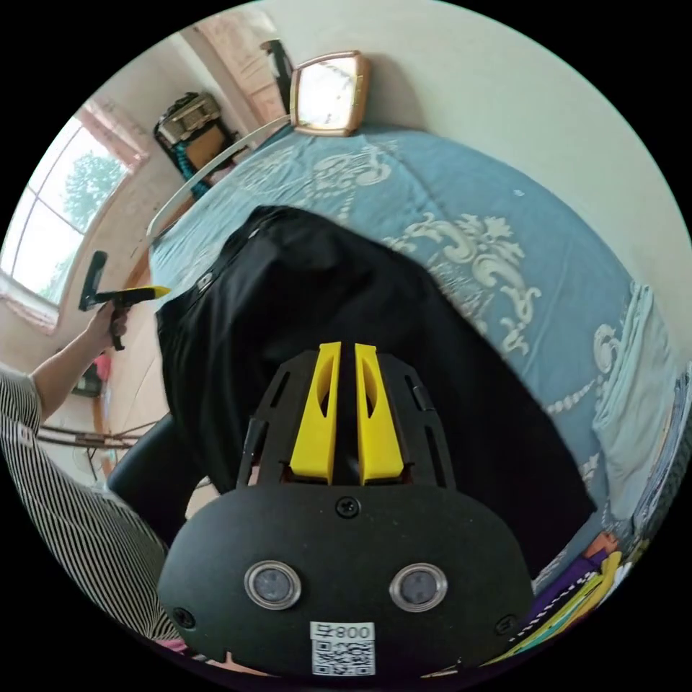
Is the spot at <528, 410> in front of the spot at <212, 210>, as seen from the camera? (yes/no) yes
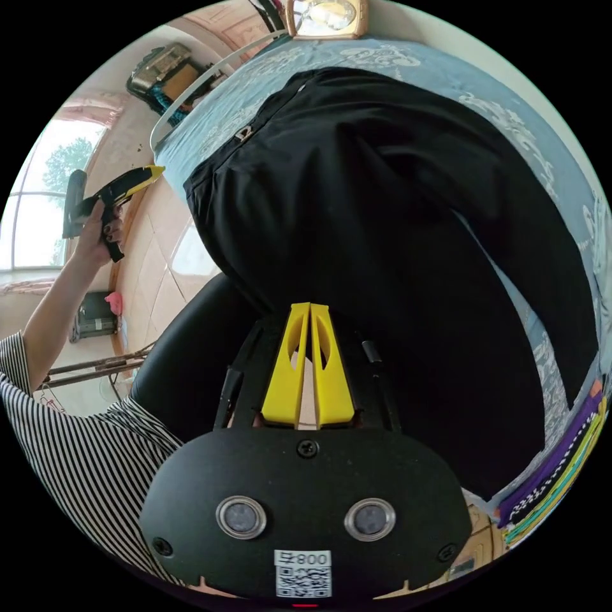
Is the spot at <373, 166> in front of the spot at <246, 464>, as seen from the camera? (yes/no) no
